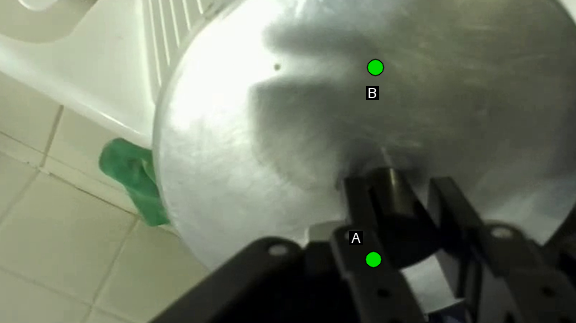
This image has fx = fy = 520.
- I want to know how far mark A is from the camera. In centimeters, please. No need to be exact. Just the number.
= 12
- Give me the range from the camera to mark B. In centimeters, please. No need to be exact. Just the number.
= 15
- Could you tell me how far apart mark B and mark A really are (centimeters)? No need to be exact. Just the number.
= 6
